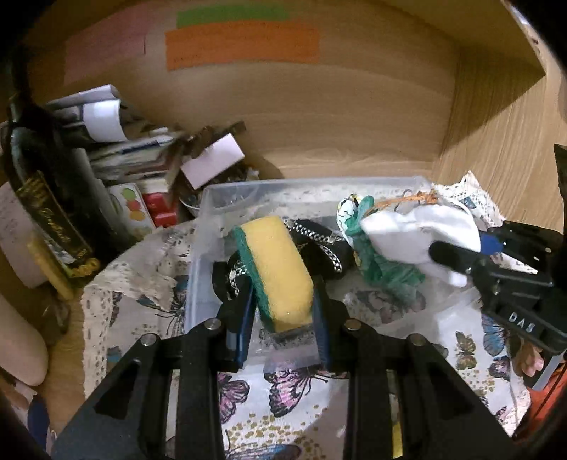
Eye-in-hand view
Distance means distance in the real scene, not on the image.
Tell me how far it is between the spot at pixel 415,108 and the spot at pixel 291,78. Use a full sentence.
The spot at pixel 415,108 and the spot at pixel 291,78 sit about 23.9 centimetres from each other.
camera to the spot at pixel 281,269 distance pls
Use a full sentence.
Looking through the camera, the spot at pixel 281,269 is about 11.3 centimetres away.
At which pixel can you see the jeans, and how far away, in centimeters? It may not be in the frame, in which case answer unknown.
unknown
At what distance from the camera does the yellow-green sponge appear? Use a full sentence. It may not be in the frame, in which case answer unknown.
The yellow-green sponge lies at roughly 11.2 centimetres from the camera.
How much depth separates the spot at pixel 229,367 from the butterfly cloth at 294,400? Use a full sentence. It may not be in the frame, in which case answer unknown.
In this image, the butterfly cloth at 294,400 is behind the spot at pixel 229,367 by roughly 6.2 centimetres.
